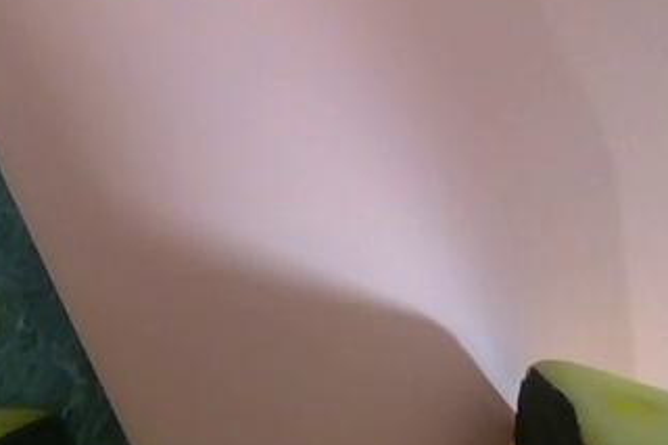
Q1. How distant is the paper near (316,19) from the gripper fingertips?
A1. The paper near (316,19) is 44 millimeters away.

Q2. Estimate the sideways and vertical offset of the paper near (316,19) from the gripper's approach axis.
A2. The gripper should go 4 millimeters right and 42 millimeters up.

